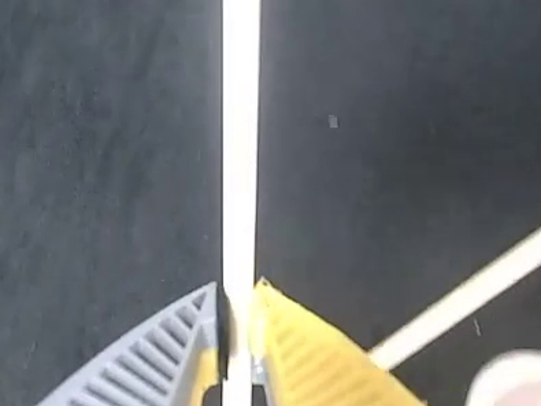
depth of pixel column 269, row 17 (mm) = 185
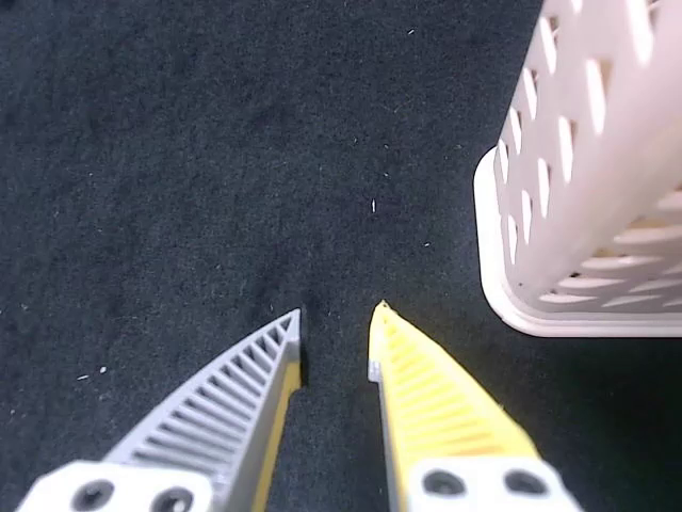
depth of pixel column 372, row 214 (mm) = 180
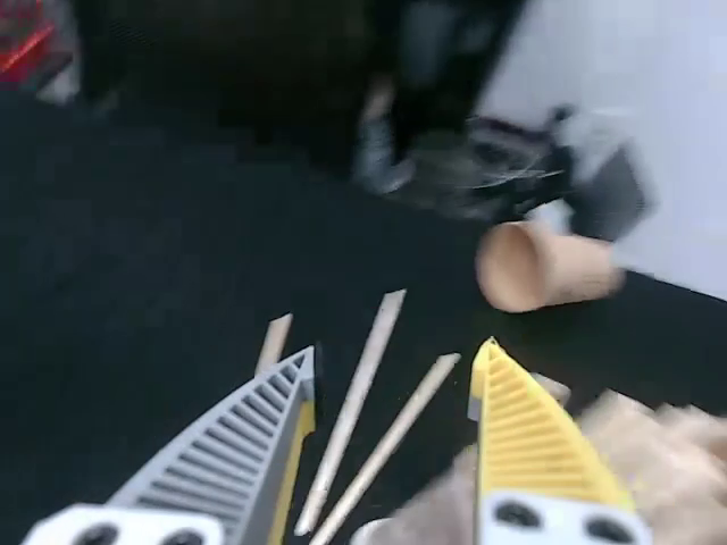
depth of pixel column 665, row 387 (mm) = 418
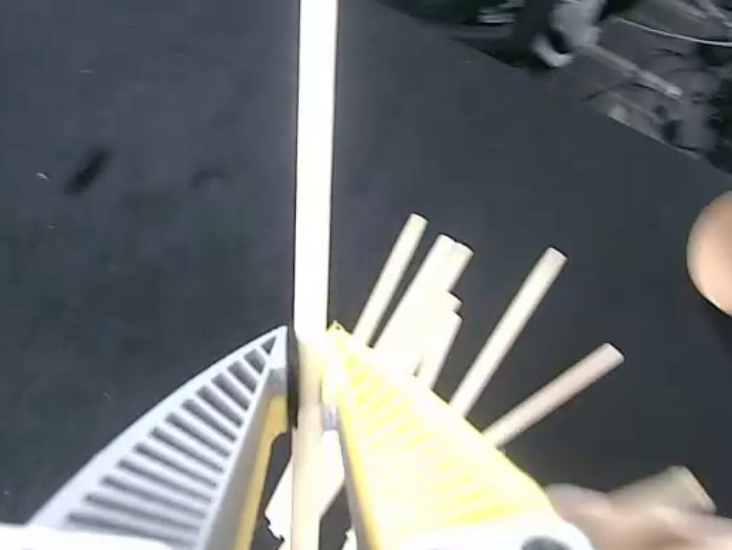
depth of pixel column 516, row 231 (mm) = 415
